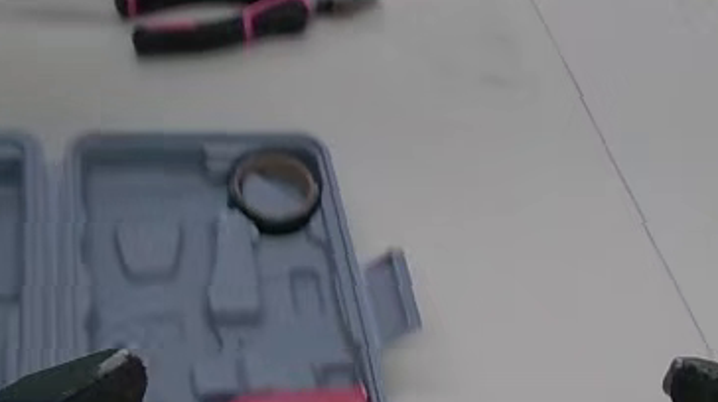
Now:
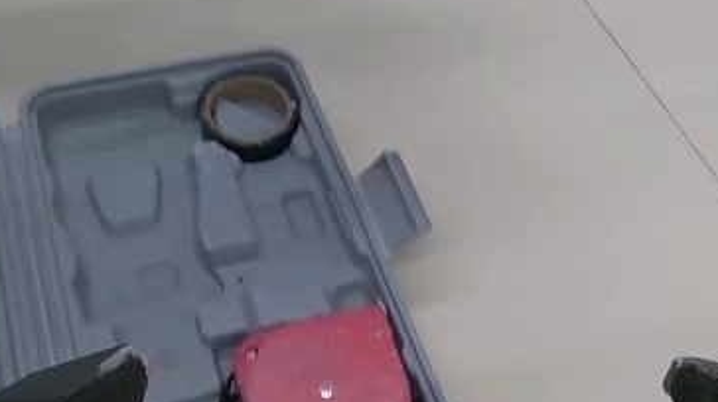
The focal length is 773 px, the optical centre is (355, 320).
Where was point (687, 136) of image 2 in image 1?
[673, 277]
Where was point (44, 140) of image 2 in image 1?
[84, 182]
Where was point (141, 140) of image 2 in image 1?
[171, 198]
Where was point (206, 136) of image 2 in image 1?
[231, 204]
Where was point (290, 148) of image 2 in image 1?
[306, 229]
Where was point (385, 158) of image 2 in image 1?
[391, 254]
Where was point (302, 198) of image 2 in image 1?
[309, 277]
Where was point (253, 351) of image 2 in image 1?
out of view
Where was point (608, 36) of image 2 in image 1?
[616, 172]
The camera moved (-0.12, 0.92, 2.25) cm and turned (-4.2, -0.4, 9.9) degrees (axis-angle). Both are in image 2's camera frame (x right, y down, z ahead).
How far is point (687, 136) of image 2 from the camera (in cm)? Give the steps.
Match in image 1: (673, 277)
Lens distortion: small
Corrected for the turn = (673, 277) rotated by (4.2, 0.4, -9.9) degrees = (665, 165)
Disparity in y = 165 - 136 = 29 px
Pixels from centre = 165 - 320 = -155 px
Depth = (focal length × move down - pixels from centre × move ahead) / disparity = (773 × 0.92 - (-155) × 2.25) / 29 = (711.16 - (-348.75)) / 29 = 1059.91 / 29 = 36.5 cm
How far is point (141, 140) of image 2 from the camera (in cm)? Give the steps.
Match in image 1: (171, 198)
Lens distortion: small
Corrected for the turn = (171, 198) rotated by (4.2, 0.4, -9.9) degrees = (151, 173)
Disparity in y = 173 - 140 = 33 px
Pixels from centre = 173 - 320 = -147 px
Depth = (focal length × move down - pixels from centre × move ahead) / disparity = (773 × 0.92 - (-147) × 2.25) / 33 = (711.16 - (-330.75)) / 33 = 1041.91 / 33 = 31.6 cm
